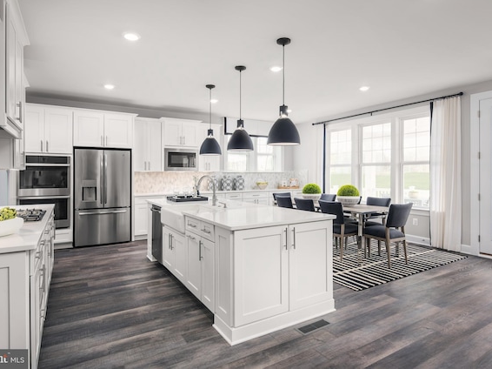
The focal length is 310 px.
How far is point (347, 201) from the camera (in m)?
4.828
